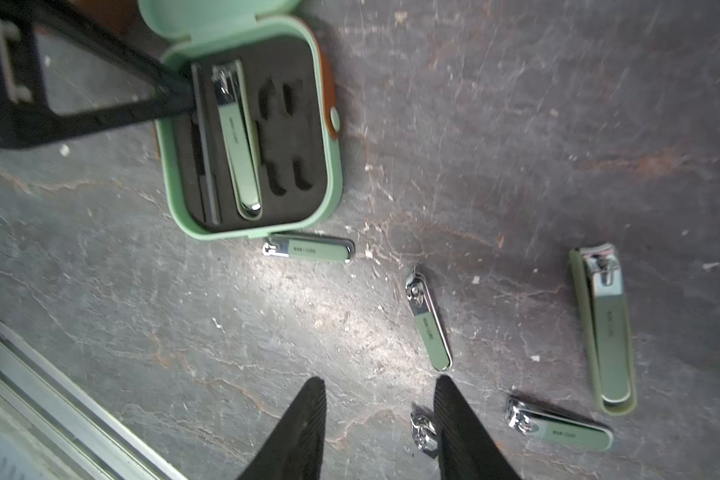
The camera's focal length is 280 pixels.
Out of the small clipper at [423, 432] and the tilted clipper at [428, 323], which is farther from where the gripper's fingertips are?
small clipper
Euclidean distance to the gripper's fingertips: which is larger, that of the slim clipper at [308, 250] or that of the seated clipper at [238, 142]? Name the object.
seated clipper
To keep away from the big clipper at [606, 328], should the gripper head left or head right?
left
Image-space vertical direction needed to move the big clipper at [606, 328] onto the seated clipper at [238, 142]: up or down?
up
